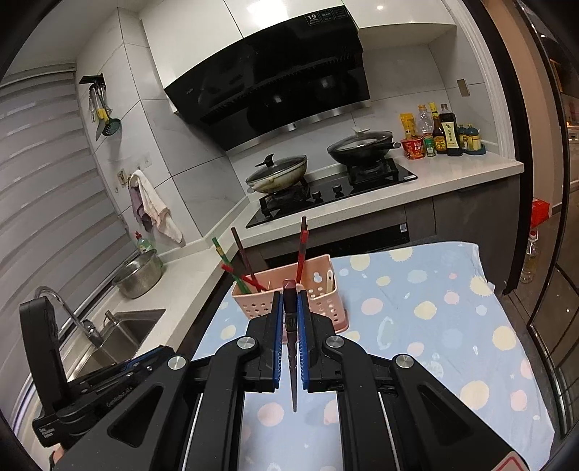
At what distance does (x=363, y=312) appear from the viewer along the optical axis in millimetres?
427

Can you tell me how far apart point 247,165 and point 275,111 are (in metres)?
0.408

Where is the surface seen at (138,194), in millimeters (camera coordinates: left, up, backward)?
(682, 219, -823)

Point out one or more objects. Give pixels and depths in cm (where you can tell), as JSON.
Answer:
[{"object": "basket", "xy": [318, 290]}, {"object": "dark red chopstick", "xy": [290, 326], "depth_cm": 11.9}]

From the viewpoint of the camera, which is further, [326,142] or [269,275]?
[326,142]

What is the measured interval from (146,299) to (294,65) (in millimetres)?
1133

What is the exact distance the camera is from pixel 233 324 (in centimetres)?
53.2

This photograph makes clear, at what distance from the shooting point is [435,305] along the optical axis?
355 mm

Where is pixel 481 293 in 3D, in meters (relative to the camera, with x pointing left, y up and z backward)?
(-0.375, -0.098, -0.315)

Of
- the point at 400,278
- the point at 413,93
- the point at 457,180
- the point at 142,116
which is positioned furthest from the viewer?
the point at 413,93

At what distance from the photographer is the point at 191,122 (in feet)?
3.027

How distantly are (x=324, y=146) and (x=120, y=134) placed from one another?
109.2 centimetres

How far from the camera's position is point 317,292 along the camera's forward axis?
0.436 meters

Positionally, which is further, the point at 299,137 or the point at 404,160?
the point at 299,137

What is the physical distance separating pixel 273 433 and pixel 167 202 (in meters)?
0.929

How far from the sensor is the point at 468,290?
340 millimetres

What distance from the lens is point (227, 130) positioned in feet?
3.597

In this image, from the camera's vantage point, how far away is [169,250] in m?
0.996
